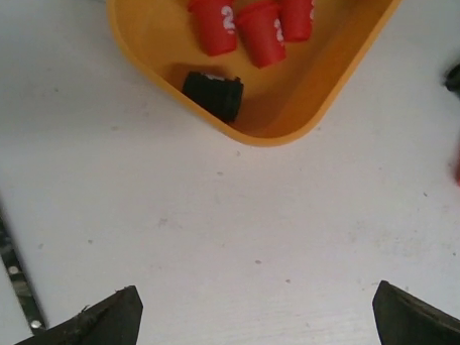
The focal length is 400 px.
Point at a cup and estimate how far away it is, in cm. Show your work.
Pixel: (259, 22)
Edge pixels: (244, 40), (281, 26)
Size in pixels = √((281 − 244)² + (40 − 26)²) = 40 px
Physical size ≈ 2.9 cm
Depth = focal length × physical size ÷ size in pixels = 400 × 2.9 ÷ 40 = 29.0 cm
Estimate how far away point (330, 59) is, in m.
0.316
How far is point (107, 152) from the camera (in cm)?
31.4
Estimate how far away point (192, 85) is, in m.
0.294
